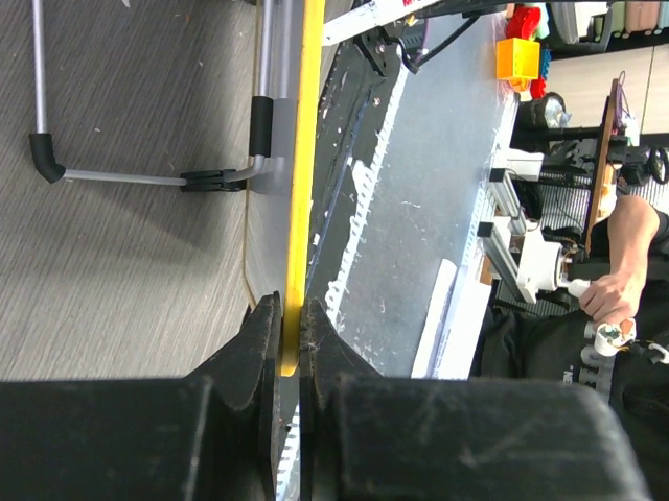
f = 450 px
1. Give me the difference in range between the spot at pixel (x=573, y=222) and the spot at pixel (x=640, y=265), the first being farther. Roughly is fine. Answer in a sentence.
The spot at pixel (x=573, y=222) is farther by 281cm.
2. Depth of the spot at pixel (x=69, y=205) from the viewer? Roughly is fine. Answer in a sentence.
That's 24cm.
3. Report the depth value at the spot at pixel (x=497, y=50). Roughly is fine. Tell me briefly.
About 85cm from the camera.
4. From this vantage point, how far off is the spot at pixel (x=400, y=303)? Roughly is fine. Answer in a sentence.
I'd say 61cm.
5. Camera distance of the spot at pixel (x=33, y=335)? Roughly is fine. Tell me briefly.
About 23cm.
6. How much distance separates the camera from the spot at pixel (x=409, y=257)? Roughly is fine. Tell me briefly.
Around 62cm.
